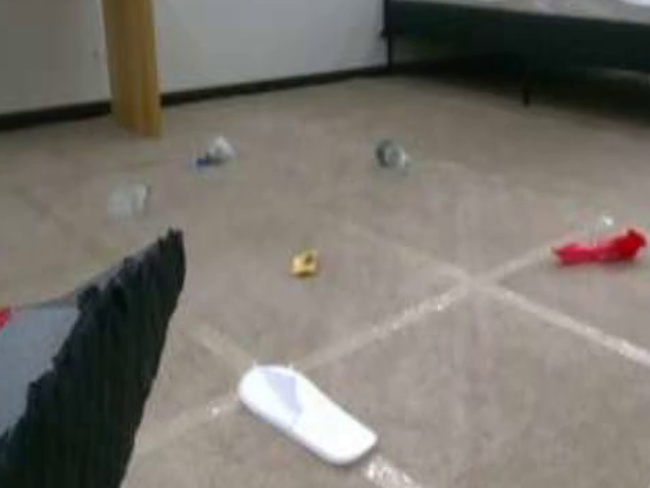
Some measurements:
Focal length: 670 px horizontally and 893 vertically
greater camera distance (the spot at (201, 134), the spot at (294, 10)) - The spot at (294, 10).
the spot at (204, 279) or the spot at (372, 37) nearer camera - The spot at (204, 279).
the spot at (110, 28) distance from lens - 2.8 metres.
range delta the spot at (51, 88) minus the spot at (197, 189) - 0.7 metres.
